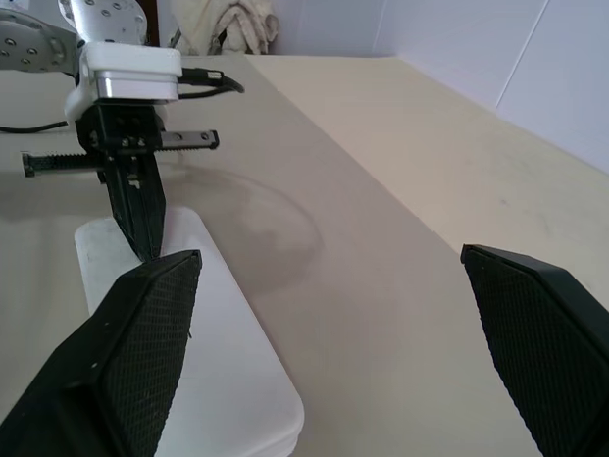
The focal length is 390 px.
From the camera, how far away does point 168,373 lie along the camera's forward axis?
0.077 m

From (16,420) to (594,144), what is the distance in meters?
0.739

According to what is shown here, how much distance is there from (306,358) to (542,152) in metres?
0.548

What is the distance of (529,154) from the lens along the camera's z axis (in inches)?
22.92

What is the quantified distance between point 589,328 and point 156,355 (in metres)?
0.074

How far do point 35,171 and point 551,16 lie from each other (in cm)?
73.1

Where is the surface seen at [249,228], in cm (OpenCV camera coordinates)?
(-4.8, 0.0, 33.9)

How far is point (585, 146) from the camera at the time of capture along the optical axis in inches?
23.59

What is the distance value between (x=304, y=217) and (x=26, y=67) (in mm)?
242

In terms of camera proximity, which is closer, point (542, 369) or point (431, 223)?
point (542, 369)

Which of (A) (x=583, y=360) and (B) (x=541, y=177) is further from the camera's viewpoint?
(B) (x=541, y=177)

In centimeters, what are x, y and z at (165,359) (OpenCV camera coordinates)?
(-2.8, 2.6, 7.6)

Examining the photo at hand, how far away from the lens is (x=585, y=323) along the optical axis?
0.062 m

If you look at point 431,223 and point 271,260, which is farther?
point 431,223

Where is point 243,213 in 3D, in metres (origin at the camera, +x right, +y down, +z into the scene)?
(-0.055, -0.014, 0.354)

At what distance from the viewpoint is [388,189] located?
0.435 meters

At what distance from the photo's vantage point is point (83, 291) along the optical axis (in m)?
0.260

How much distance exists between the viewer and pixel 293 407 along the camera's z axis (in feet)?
0.695

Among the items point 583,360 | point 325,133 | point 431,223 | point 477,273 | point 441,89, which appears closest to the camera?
point 583,360

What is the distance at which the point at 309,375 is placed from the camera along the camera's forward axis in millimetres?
235

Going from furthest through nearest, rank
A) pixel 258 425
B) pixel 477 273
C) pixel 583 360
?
pixel 258 425 → pixel 477 273 → pixel 583 360

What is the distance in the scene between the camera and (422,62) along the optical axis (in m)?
0.834

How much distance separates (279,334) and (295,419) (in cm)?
5.8
